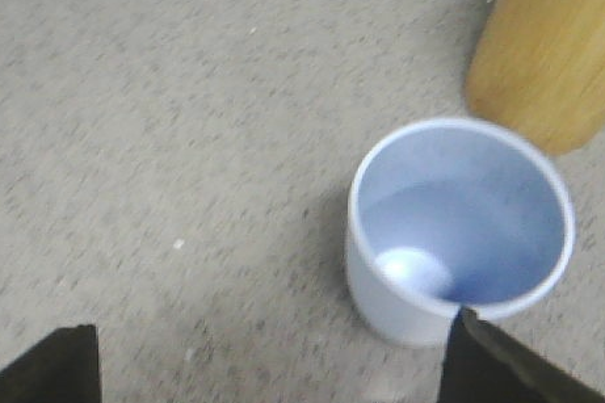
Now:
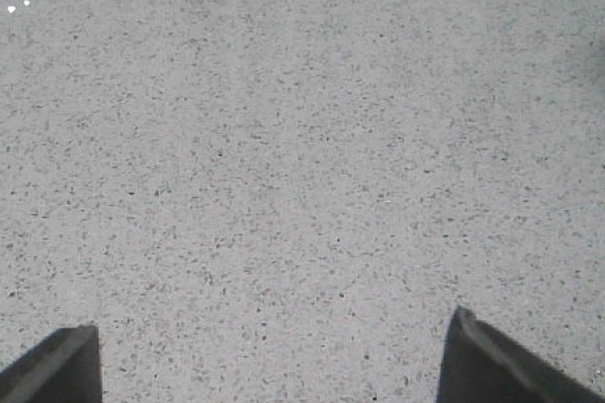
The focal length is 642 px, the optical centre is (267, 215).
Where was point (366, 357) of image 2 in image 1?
out of view
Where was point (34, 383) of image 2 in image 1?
on the gripper
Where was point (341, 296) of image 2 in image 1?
out of view
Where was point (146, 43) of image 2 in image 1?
out of view
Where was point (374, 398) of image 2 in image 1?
out of view
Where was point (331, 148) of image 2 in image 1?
out of view
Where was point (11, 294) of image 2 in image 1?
out of view
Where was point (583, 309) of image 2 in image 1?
out of view
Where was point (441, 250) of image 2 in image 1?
out of view
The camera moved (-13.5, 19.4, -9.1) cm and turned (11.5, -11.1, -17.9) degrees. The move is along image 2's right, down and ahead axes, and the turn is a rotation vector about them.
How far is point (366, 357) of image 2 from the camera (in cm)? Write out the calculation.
Same point in image 1: out of view, so can't triangulate
Depth ≈ 29.6 cm
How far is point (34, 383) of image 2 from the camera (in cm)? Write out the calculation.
Same point in image 1: it moves with the camera, so can't triangulate
Depth ≈ 8.9 cm
